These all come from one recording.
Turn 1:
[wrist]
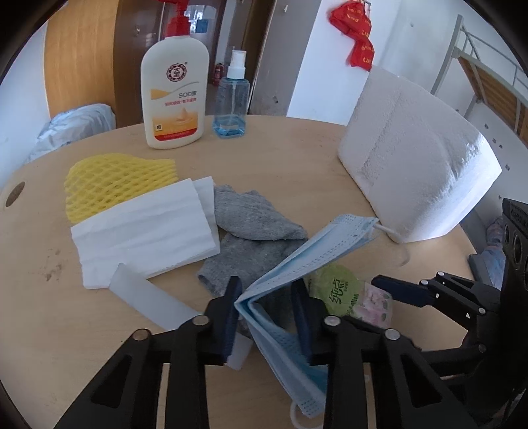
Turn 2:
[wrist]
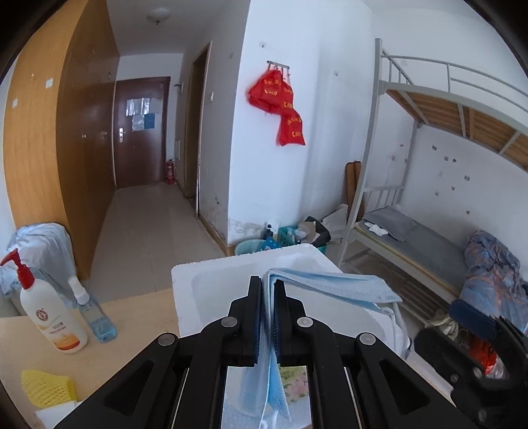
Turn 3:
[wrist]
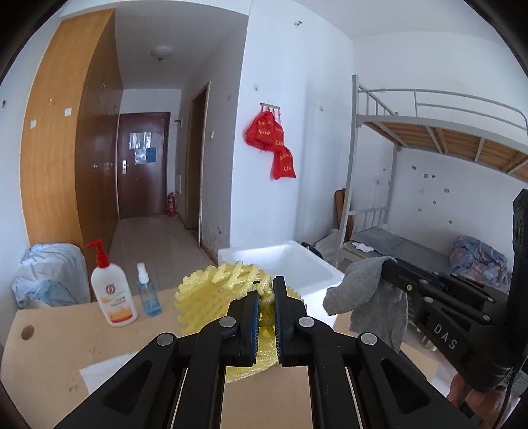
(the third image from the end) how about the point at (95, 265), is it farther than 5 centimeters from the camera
yes

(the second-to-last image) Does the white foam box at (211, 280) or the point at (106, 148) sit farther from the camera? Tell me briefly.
Farther: the point at (106, 148)

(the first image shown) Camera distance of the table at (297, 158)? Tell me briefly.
Looks like 26.4 centimeters.

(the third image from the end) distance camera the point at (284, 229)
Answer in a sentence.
The point at (284, 229) sits about 15.9 centimeters away.

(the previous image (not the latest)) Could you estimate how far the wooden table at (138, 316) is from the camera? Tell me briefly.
About 28.9 centimeters.

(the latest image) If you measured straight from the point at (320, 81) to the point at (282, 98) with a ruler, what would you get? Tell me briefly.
Somewhere around 63.3 centimeters.

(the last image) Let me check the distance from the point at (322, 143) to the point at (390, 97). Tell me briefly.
Just about 107.8 centimeters.

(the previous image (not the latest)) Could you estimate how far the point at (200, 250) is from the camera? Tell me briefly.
Close to 173.5 centimeters.

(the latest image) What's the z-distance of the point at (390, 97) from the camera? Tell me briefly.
164.2 centimeters or so.

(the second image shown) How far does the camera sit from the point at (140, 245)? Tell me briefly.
167.0 centimeters from the camera.

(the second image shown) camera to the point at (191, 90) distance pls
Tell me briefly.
199.0 centimeters from the camera.

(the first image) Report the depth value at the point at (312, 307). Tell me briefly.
Depth: 8.9 centimeters.

